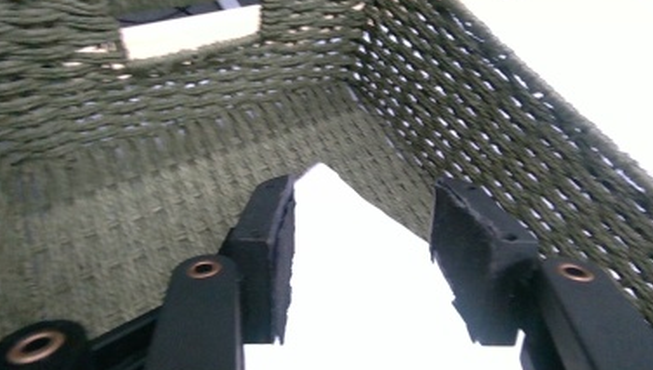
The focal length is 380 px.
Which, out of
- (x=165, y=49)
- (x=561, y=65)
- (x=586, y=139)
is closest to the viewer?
(x=586, y=139)

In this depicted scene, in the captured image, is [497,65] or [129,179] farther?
[129,179]

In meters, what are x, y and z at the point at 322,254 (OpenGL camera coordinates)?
(-0.002, -0.038, -0.205)

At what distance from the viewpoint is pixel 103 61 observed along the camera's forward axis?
8.04 inches

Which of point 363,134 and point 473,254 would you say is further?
point 363,134

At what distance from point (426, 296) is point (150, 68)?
20.5 centimetres

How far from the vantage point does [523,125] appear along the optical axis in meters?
0.198

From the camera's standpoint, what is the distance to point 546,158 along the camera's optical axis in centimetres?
19.3

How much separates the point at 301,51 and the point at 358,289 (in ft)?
0.568

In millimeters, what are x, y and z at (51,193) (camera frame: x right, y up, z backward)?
(-168, -5, -230)

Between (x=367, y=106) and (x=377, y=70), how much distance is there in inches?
1.37

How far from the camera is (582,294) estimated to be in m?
0.060

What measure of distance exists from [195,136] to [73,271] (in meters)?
0.112

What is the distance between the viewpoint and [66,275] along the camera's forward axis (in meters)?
0.208

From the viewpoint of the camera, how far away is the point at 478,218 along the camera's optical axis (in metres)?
0.079

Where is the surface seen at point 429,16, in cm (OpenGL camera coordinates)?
(6.3, 10.3, -22.8)

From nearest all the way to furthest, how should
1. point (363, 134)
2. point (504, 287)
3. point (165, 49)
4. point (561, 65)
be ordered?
1. point (504, 287)
2. point (363, 134)
3. point (165, 49)
4. point (561, 65)

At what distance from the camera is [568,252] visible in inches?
7.82

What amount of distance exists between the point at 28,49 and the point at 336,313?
0.199m

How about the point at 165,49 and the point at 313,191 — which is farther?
the point at 165,49

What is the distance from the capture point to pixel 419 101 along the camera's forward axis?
0.259 metres

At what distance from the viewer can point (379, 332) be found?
19.4cm

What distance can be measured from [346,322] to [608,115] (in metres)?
0.363
